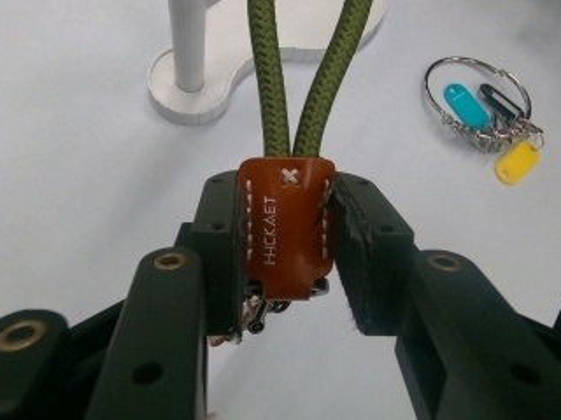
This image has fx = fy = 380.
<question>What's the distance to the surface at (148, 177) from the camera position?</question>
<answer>About 25.4 cm</answer>
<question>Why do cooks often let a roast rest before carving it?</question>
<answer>Resting helps the meat hold on to its juices when it is cut.</answer>
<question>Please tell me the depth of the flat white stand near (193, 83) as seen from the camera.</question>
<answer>About 25.6 cm</answer>
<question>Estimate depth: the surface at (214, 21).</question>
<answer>About 28.5 cm</answer>
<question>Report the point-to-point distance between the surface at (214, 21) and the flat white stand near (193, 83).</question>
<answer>About 6.3 cm</answer>
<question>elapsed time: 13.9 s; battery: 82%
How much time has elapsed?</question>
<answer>13.9 seconds have elapsed.</answer>
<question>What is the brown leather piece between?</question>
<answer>It is between the two dark jaws of the gripper.</answer>
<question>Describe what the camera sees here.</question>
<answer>A dark two-fingered gripper is holding a brown leather piece with white stitching, which is attached to a green braided cord. Behind it on a pale surface is a white stand with an upright post, and off to the right is a metal ring with small colored tags.</answer>
